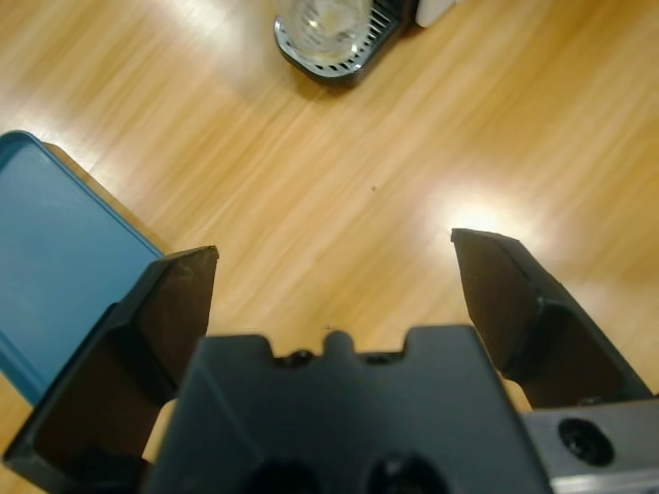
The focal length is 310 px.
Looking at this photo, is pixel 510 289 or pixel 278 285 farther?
pixel 278 285

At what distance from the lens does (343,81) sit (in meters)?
0.245

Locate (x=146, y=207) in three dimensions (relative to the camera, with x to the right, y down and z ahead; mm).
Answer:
(-167, -52, 268)

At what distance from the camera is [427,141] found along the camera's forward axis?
253mm

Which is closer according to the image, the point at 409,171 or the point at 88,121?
the point at 409,171

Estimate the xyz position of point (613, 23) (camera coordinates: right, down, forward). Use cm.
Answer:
(23.8, -21.0, 24.8)

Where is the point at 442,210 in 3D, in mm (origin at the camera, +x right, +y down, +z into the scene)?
(86, -46, 249)

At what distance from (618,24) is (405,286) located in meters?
0.293

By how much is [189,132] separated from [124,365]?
254 mm

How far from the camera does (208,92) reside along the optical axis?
27.0cm

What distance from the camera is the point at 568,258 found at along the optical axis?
240mm

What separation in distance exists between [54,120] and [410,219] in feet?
1.125

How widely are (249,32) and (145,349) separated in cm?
30.3

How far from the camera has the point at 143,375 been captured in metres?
0.079

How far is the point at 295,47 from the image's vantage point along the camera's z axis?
23.4cm

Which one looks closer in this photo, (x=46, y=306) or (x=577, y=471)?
(x=577, y=471)

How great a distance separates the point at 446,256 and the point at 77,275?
12.52 inches

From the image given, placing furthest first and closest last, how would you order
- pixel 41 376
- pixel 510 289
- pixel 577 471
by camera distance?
pixel 41 376
pixel 510 289
pixel 577 471

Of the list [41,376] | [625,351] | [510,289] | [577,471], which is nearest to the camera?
[577,471]

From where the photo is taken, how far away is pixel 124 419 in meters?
0.072

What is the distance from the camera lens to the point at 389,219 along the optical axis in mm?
252

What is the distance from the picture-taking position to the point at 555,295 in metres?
0.073

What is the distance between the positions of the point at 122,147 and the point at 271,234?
0.524 feet
